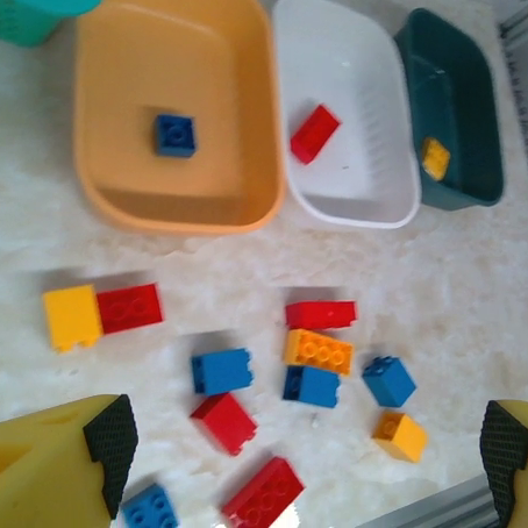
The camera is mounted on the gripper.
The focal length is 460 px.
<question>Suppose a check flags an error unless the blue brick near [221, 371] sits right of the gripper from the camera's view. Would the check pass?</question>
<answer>No.</answer>
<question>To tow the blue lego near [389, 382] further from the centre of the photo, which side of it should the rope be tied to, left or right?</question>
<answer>Right.</answer>
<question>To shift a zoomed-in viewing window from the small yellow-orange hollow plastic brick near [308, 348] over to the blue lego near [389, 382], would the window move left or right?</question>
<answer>Right.</answer>
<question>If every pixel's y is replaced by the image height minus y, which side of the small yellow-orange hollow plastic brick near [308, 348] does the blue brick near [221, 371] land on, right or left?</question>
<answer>Left.</answer>
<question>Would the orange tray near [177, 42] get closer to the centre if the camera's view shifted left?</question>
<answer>Yes.</answer>
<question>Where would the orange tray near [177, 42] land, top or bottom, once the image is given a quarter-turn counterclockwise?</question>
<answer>Bottom.</answer>
